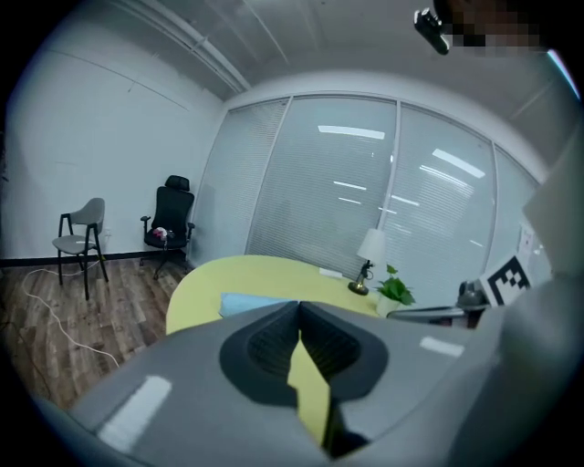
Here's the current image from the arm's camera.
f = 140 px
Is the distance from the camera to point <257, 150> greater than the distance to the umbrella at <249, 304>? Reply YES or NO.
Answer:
YES
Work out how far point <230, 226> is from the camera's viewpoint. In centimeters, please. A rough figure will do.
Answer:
About 141 cm.
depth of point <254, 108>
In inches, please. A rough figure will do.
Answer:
The camera is 54 in from point <254, 108>.
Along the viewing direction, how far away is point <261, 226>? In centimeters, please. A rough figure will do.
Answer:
That's 127 cm.
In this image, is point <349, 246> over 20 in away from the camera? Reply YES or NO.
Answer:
YES
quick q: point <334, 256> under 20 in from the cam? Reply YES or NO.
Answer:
NO
